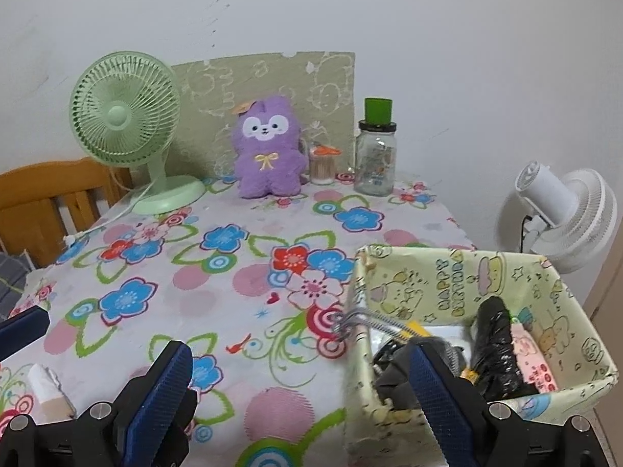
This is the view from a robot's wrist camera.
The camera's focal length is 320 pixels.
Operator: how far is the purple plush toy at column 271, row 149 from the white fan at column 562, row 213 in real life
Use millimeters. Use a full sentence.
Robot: The straight-line distance between the white fan at column 562, row 213 and the purple plush toy at column 271, row 149 is 676 millimeters.
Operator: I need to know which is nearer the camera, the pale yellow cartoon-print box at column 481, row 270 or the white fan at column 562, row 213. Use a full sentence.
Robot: Of the pale yellow cartoon-print box at column 481, row 270 and the white fan at column 562, row 213, the shallower in depth is the pale yellow cartoon-print box.
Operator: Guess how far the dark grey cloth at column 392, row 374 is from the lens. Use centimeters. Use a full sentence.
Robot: From the viewpoint of this photo, the dark grey cloth at column 392, row 374 is 17.8 centimeters away.
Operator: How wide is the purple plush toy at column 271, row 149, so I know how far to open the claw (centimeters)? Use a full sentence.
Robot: Width-wise, the purple plush toy at column 271, row 149 comes in at 12.6 centimeters.
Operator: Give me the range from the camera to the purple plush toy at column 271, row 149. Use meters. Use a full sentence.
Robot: The purple plush toy at column 271, row 149 appears at a camera distance of 0.570 meters.
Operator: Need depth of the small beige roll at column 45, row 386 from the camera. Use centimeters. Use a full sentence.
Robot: In this image, the depth of the small beige roll at column 45, row 386 is roughly 23.1 centimeters.
